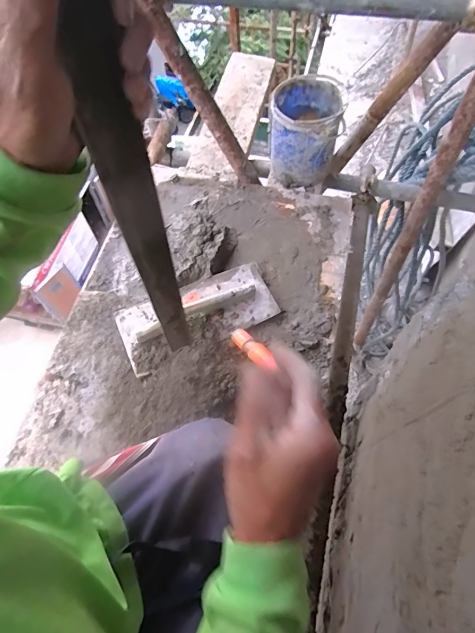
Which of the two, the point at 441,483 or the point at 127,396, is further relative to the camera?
the point at 127,396

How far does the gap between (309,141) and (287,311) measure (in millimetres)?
405

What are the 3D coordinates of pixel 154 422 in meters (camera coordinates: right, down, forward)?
(-0.160, 0.204, 0.753)

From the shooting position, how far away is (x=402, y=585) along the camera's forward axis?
0.44 meters

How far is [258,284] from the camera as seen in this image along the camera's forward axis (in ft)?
2.91

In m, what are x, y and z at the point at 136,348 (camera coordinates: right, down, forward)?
(-0.209, 0.067, 0.816)

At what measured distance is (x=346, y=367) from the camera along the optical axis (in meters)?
0.94

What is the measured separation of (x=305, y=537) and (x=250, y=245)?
652 mm

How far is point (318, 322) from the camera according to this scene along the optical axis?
2.852 feet

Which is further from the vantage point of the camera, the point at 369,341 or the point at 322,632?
the point at 369,341

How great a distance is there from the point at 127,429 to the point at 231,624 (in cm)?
57.5

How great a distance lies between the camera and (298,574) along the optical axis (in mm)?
245

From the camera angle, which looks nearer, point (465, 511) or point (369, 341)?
point (465, 511)

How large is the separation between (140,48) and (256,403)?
0.22 metres

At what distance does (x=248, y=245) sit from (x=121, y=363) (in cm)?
41.2

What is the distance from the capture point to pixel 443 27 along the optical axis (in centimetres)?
80.1

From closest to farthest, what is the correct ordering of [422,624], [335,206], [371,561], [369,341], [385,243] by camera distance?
[422,624], [371,561], [335,206], [385,243], [369,341]

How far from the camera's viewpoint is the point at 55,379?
31.96 inches

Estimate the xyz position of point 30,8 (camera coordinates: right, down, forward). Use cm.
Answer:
(-8.5, -12.7, 16.4)

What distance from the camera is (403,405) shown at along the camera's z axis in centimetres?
58.6

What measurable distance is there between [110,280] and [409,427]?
0.70m

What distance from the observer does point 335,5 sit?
0.76 m

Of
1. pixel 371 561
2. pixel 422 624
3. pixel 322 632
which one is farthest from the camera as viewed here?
pixel 322 632
